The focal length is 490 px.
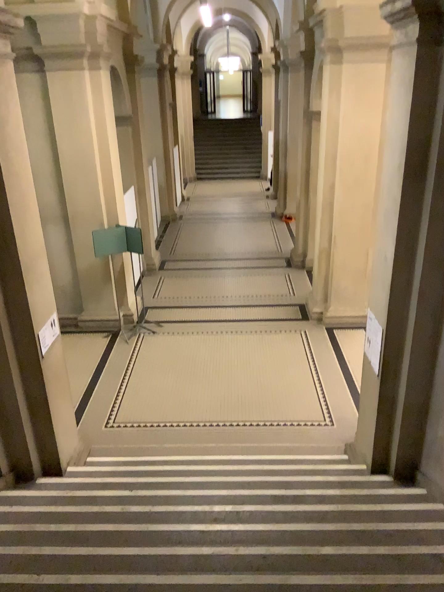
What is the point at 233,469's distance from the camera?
15.3 ft

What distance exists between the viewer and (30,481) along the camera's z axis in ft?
14.3

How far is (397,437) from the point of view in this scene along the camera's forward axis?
4.12 metres

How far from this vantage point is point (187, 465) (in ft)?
15.8

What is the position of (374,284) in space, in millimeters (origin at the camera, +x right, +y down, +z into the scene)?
(1347, -44, 4312)

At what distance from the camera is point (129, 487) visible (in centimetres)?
418

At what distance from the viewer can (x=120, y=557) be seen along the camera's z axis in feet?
9.62

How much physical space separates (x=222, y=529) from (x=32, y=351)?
2.13m

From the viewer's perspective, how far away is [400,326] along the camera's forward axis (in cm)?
389

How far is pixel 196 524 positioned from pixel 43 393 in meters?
1.82

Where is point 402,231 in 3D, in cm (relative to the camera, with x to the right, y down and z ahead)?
(136, -44, 368)

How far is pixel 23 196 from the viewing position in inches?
151

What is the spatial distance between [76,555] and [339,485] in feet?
7.36

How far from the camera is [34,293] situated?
165 inches

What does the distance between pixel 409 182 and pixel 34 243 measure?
297cm

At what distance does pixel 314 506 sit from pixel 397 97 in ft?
10.0

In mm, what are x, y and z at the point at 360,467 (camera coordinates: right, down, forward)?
(1311, 1666, 4613)

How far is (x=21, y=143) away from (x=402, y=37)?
2.88m
